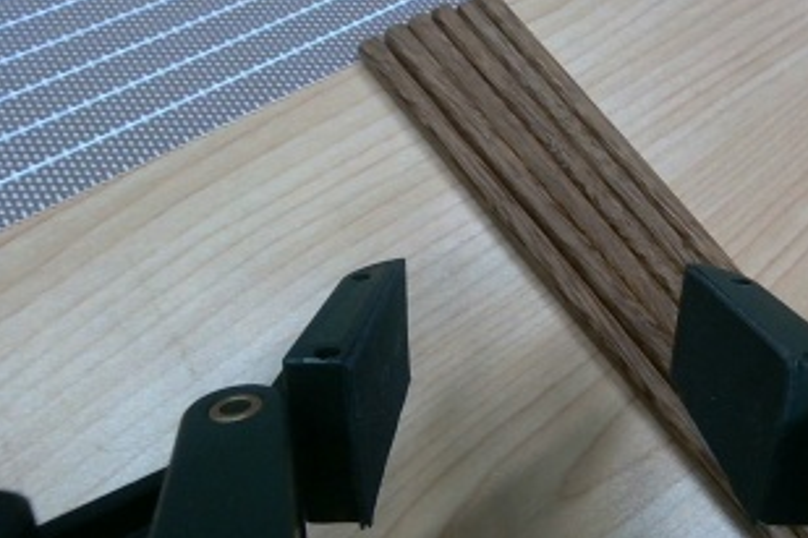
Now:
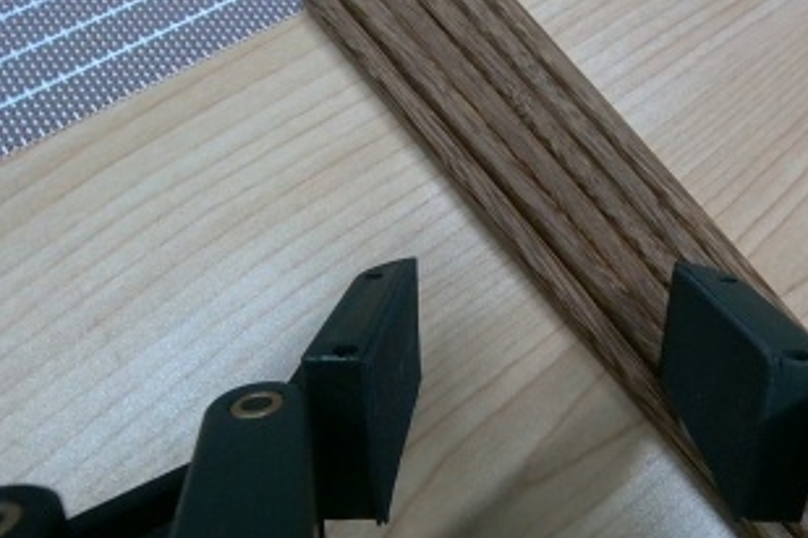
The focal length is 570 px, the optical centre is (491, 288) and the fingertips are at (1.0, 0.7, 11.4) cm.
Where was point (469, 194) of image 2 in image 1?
[511, 232]
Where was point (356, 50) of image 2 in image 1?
[409, 100]
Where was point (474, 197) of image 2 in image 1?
[516, 235]
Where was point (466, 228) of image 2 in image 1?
[508, 263]
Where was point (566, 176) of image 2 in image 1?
[599, 217]
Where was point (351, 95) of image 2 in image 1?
[403, 139]
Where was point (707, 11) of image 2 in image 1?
[725, 69]
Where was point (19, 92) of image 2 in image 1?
[104, 132]
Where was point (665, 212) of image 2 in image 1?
[689, 252]
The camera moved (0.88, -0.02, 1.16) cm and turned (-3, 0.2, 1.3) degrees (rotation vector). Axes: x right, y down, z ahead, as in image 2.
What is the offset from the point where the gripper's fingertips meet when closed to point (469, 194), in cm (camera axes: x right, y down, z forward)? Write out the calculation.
Match in image 1: (511, 232)
Lens distortion: small
With the camera's turn undone = (511, 232) rotated by (3, -0.2, -1.3) degrees = (508, 201)
Disparity in x = 508 - 469 = 39 px
Pixels from centre = 508 - 491 = 17 px
Depth = (focal length × move right - pixels from centre × move ahead) / disparity = (570 × 0.88 - 17 × 1.16) / 39 = (501.6 - 19.72) / 39 = 481.88 / 39 = 12.4 cm
Right of the camera = (x - centre x) × depth / focal length = (469 - 491) × 12.4 / 570 = -0.5 cm
Down from the camera = (y - centre y) × depth / focal length = (194 - 288) × 12.4 / 570 = -2.0 cm
Offset = (right, down, depth) - fingertips = (-0.5, -2.0, 12.4) - (1.0, 0.7, 11.4) = (-1.5, -2.7, 1.0) cm
If I closed now, would that point be between the fingertips? no
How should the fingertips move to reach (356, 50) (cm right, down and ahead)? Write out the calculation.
Match in image 1: (409, 100)
Lens distortion: small
With the camera's turn undone = (409, 100) rotated by (3, -0.2, -1.3) degrees = (401, 68)
Disparity in x = 401 - 356 = 45 px
Pixels from centre = 401 - 491 = -90 px
Depth = (focal length × move right - pixels from centre × move ahead) / disparity = (570 × 0.88 - (-90) × 1.16) / 45 = (501.6 - (-104.4)) / 45 = 606 / 45 = 13.5 cm
Right of the camera = (x - centre x) × depth / focal length = (356 - 491) × 13.5 / 570 = -3.2 cm
Down from the camera = (y - centre y) × depth / focal length = (50 - 288) × 13.5 / 570 = -5.6 cm
Offset = (right, down, depth) - fingertips = (-3.2, -5.6, 13.5) - (1.0, 0.7, 11.4) = (-4.2, -6.3, 2.1) cm
If I closed now, would that point be between the fingertips? no
